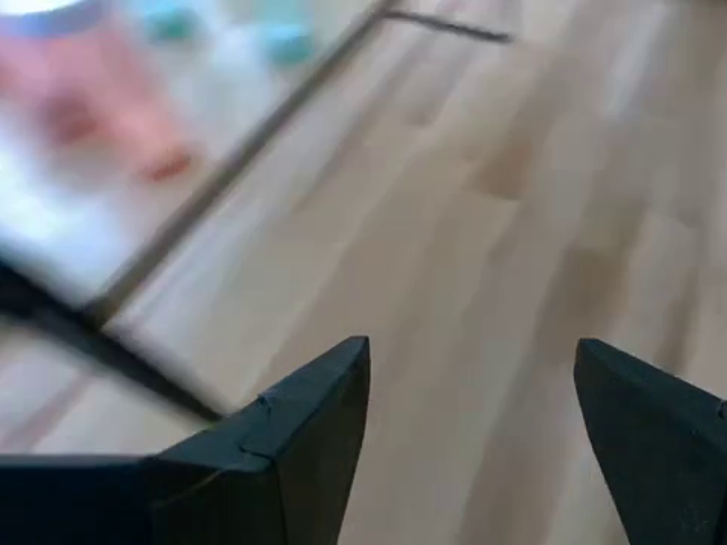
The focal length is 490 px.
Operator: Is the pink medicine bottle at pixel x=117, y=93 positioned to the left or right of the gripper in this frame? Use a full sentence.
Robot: In the photo, the pink medicine bottle at pixel x=117, y=93 is found to the left of the gripper.
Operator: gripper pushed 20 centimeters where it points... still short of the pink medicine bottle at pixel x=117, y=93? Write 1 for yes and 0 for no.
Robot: 0
